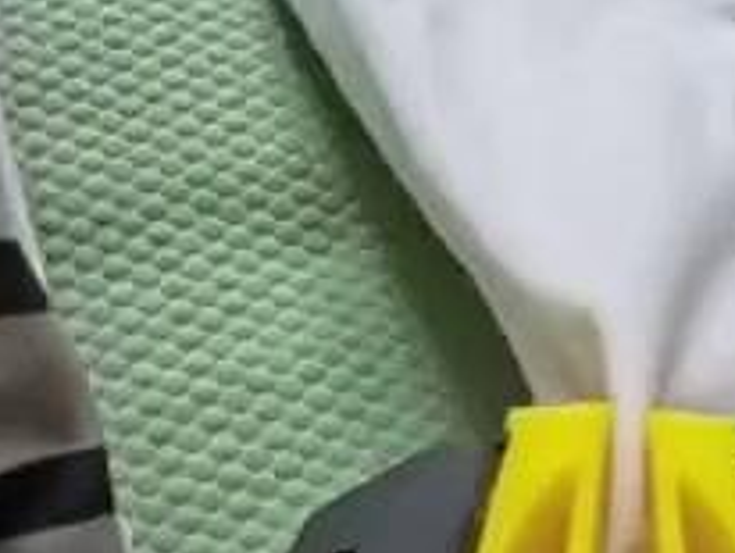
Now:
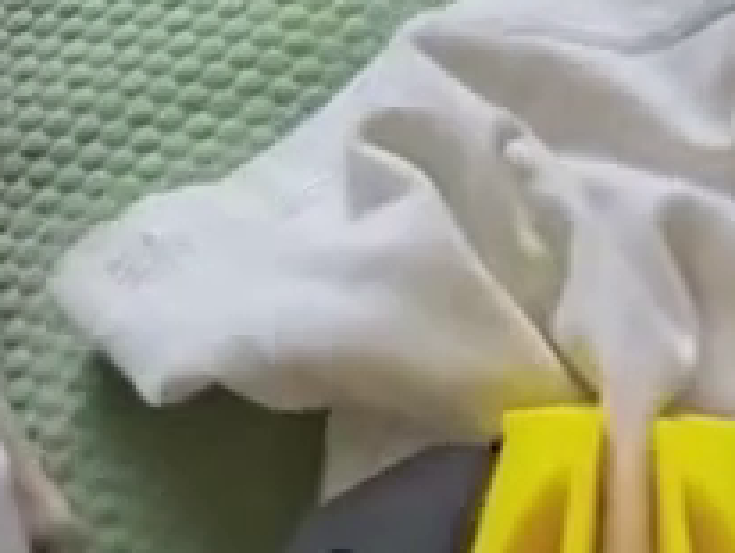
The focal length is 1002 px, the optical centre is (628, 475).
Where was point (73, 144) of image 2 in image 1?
[89, 227]
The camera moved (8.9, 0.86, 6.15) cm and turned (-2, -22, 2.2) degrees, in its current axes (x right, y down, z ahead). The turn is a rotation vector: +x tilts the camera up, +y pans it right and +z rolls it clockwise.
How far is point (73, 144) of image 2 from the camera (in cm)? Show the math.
Same point in image 1: (89, 227)
Lens distortion: too large to triangulate
Depth by eye ≈ 21.6 cm
